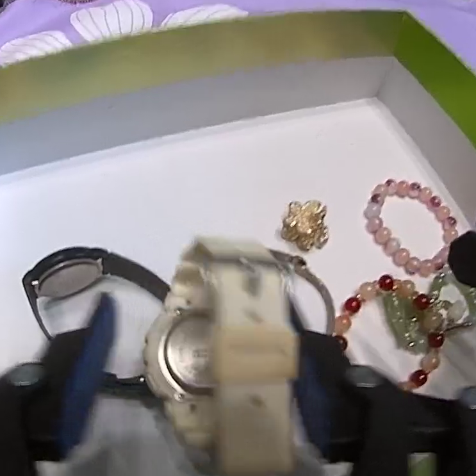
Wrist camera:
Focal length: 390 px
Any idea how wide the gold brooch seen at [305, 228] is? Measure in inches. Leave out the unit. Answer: 0.9
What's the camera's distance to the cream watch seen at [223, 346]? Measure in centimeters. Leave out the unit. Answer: 8.9
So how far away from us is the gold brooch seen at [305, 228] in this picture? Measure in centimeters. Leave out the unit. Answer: 18.0
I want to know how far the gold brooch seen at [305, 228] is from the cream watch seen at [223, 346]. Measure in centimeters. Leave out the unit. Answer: 10.4
